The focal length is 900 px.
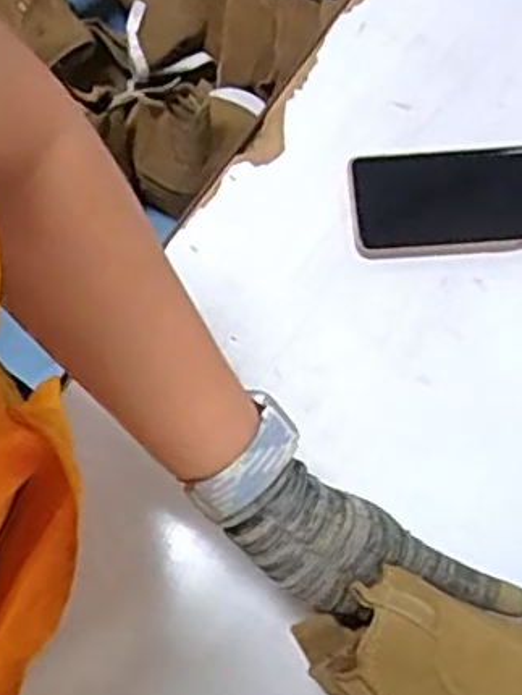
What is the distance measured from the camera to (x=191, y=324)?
1.376 ft

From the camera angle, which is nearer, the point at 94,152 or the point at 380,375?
the point at 94,152

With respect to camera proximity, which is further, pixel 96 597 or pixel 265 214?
pixel 265 214

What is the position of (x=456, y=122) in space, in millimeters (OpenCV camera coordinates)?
(144, -167, 669)

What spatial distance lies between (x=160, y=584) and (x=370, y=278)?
0.250 meters

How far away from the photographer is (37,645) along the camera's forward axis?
0.422 meters

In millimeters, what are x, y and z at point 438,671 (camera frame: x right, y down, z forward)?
(81, 148, 410)

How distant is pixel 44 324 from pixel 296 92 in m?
0.351

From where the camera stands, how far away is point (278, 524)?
447 mm

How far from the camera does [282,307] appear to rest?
0.615 metres

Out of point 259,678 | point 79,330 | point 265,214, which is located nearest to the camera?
point 79,330

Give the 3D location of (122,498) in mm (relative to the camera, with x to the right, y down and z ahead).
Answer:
(-91, 99, 587)

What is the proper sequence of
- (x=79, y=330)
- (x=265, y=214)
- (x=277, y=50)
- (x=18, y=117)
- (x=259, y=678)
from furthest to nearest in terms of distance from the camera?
(x=277, y=50) > (x=265, y=214) > (x=259, y=678) > (x=79, y=330) > (x=18, y=117)

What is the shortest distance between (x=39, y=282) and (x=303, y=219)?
292mm

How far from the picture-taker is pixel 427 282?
0.627 metres

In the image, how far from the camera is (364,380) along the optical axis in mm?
602

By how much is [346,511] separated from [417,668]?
3.41 inches

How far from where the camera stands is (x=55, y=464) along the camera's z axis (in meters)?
0.434

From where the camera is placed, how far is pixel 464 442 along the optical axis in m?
0.589

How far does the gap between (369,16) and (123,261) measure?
0.415 meters

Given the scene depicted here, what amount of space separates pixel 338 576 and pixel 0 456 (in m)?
0.176

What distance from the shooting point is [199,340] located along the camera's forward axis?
1.381ft

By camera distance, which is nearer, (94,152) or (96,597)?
(94,152)
